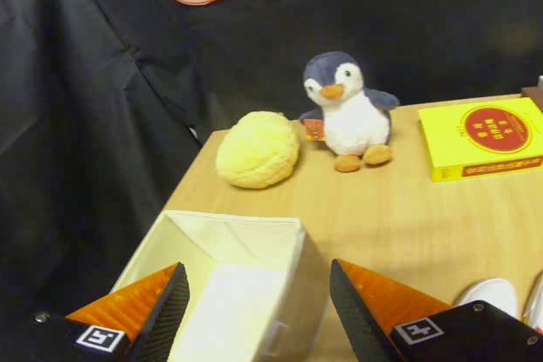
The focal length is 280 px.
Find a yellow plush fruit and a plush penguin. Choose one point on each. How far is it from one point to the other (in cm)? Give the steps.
Yellow plush fruit: pixel (258, 151), depth: about 51.8 cm
Plush penguin: pixel (354, 110), depth: about 47.5 cm
Gap across the image: about 18.8 cm
Depth gap = 51.8 - 47.5 = 4.3 cm
Total distance = sqrt(gap across the image^2 + depth gap^2) = sqrt(18.8^2 + 4.3^2) = 19.3 cm
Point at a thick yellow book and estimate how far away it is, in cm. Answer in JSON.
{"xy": [493, 136], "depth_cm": 36.5}
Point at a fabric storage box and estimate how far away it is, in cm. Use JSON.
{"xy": [258, 279], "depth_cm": 39.5}
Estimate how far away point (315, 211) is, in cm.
47.1
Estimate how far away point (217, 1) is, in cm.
69.6
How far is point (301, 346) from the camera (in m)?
0.244
